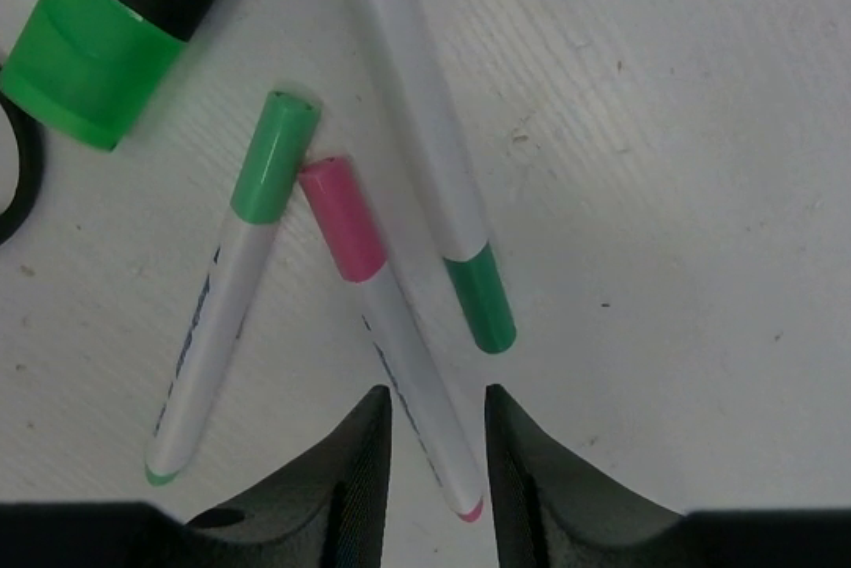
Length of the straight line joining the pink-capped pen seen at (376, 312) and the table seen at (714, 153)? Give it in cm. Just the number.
9.8
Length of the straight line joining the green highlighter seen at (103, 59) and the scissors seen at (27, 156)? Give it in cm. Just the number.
3.6
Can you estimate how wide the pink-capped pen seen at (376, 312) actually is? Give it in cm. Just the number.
1.3
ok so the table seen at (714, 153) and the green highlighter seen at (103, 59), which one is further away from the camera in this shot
table
